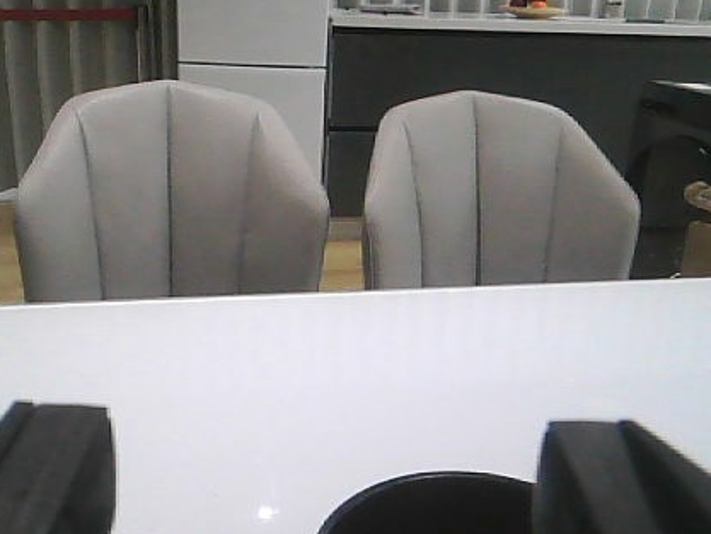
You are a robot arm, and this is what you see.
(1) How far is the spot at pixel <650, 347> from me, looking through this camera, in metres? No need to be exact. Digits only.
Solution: 0.87
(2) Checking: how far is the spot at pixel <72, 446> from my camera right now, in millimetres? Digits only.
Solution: 92
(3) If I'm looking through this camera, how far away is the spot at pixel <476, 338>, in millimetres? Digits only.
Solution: 868
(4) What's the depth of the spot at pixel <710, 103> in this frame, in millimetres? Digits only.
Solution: 2170
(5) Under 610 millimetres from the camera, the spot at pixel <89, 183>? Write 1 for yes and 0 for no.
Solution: 0
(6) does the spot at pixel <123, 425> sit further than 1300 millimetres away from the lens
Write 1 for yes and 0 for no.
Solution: 0
